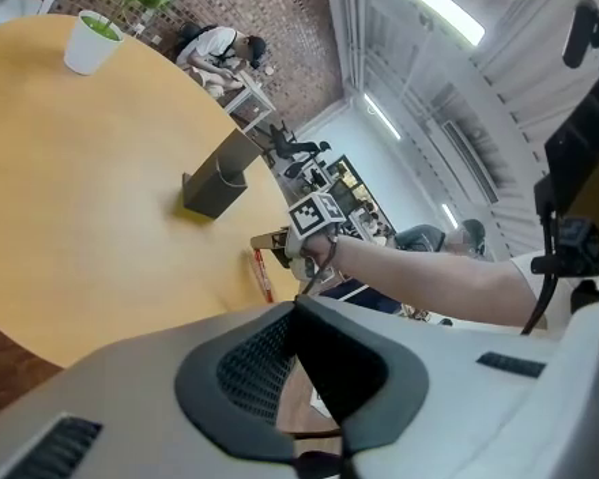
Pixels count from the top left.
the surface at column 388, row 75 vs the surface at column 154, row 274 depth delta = 235 cm
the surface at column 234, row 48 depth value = 121 cm
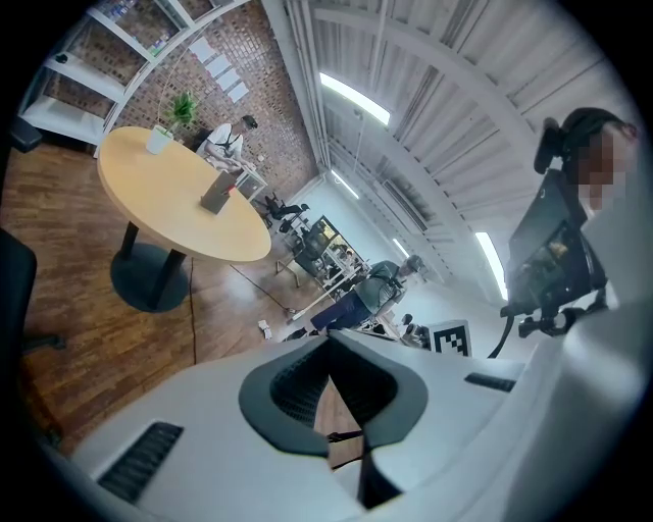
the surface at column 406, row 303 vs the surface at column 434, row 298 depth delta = 68 cm
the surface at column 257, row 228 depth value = 86 cm
